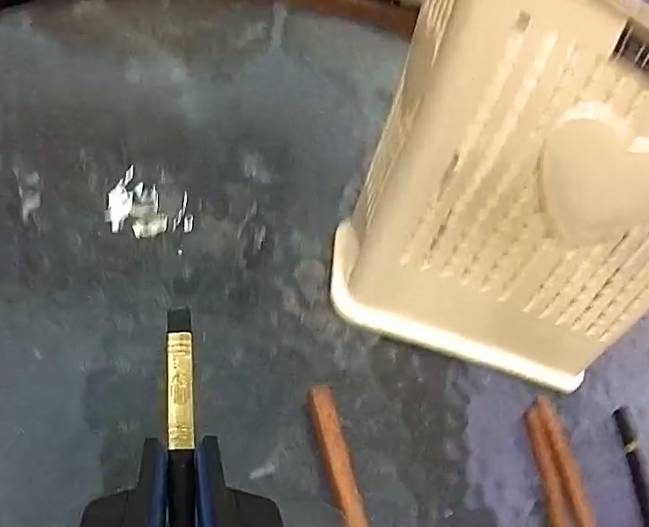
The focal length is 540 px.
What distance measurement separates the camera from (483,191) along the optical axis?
0.569 feet

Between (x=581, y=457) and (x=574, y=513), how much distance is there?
34 mm

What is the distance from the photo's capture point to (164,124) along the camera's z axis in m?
0.29

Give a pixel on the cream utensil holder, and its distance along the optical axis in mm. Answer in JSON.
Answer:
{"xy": [545, 196], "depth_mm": 171}

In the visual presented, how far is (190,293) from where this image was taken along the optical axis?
0.20 m

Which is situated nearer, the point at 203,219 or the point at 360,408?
the point at 360,408

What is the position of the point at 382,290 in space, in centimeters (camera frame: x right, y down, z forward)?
(2.3, 1.0, 21.1)

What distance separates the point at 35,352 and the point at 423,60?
16.4cm

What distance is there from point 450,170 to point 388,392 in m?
0.09

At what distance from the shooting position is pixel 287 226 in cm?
25.3

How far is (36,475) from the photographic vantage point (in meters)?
0.13

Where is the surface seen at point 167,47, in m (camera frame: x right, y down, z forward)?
(-0.109, -0.164, 0.369)

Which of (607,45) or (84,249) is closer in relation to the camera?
(607,45)

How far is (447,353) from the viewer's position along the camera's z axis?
224 millimetres

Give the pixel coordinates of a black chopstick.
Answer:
(179, 372)

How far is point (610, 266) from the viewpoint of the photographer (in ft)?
0.62

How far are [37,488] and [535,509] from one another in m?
0.18

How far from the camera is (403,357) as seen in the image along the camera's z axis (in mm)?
217

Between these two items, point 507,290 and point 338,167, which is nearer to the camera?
point 507,290
